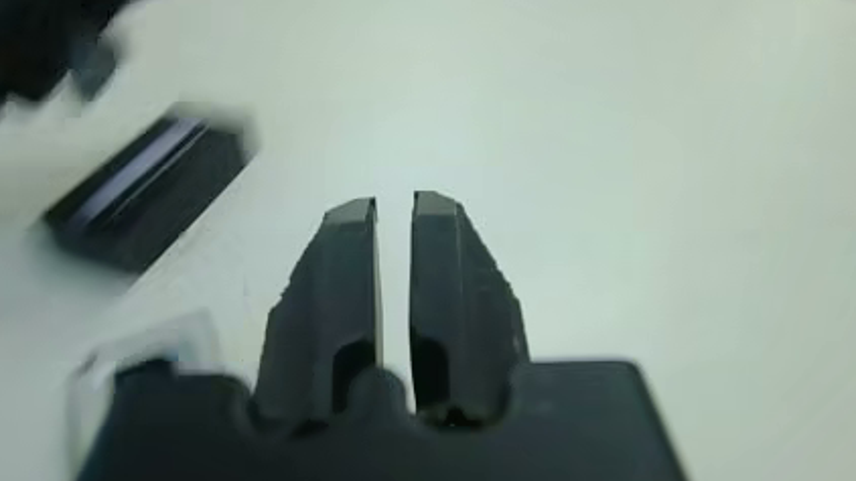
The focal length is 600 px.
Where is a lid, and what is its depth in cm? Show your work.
Location: (145, 187)
Opposite edges: (79, 254), (234, 123)
Span in the image = √((234 − 79)² + (254 − 123)²) = 203 px
Real span ≈ 11.6 cm
Depth = focal length × real span ÷ span in the image = 600 × 11.6 ÷ 203 = 34.3 cm
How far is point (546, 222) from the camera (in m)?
0.31
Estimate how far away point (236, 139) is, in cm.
35.7
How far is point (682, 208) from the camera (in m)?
0.31
